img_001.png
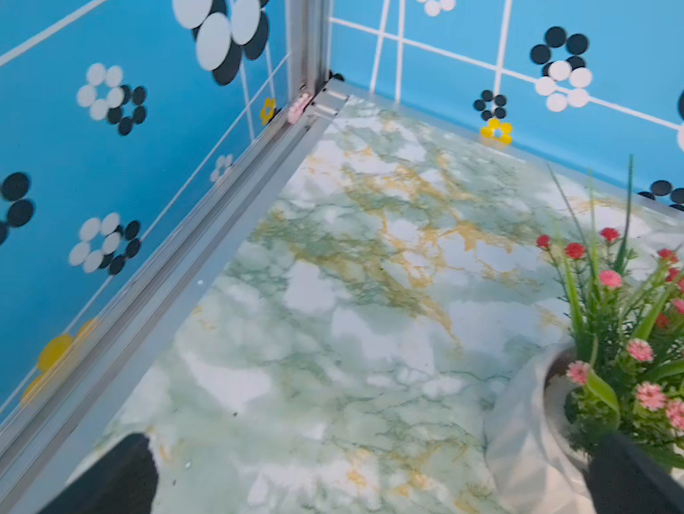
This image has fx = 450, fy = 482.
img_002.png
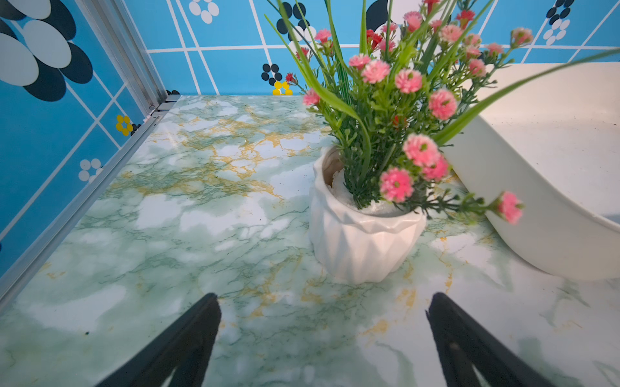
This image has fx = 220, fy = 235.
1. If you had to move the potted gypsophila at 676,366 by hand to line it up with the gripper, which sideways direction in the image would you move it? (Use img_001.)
Left
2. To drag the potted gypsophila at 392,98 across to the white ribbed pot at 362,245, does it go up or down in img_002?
Down
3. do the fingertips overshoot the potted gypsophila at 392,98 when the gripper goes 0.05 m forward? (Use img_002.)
Yes
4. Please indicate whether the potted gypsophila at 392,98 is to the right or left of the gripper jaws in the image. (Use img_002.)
Right
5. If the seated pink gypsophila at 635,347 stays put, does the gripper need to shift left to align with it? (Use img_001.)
No
